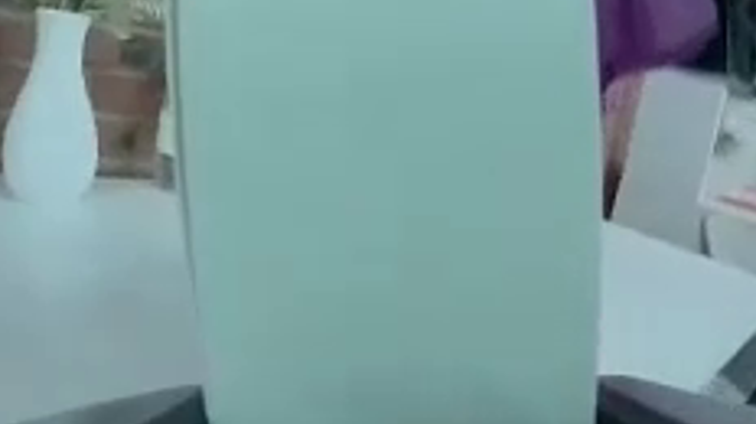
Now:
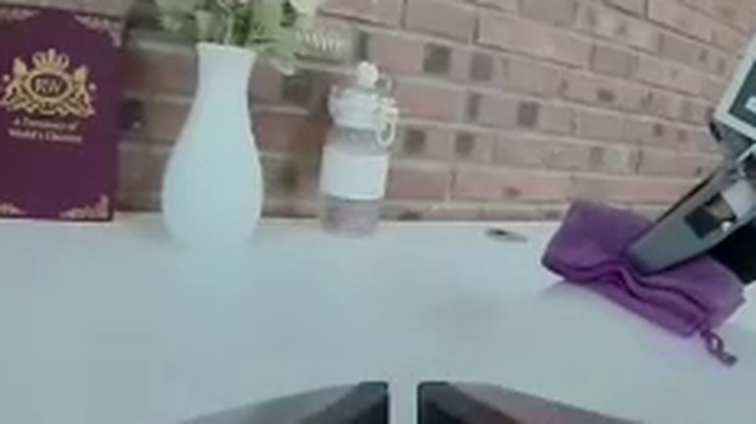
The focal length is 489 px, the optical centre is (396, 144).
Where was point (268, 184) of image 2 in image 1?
[105, 145]
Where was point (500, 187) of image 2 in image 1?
hidden
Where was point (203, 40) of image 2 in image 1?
[42, 6]
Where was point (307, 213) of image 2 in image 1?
[145, 173]
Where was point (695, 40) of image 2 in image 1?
hidden
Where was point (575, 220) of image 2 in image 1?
moved
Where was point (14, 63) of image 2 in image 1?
out of view
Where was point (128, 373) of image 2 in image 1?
out of view
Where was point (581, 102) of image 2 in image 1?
hidden
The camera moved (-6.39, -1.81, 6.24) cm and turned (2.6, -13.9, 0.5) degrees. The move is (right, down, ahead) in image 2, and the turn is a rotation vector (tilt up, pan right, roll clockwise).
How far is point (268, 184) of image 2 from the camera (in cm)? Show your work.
Match in image 1: (105, 145)
Lens distortion: too large to triangulate
Depth by eye: about 60.9 cm
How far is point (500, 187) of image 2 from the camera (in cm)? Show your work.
Match in image 1: hidden, so can't triangulate
Depth by eye: about 76.9 cm
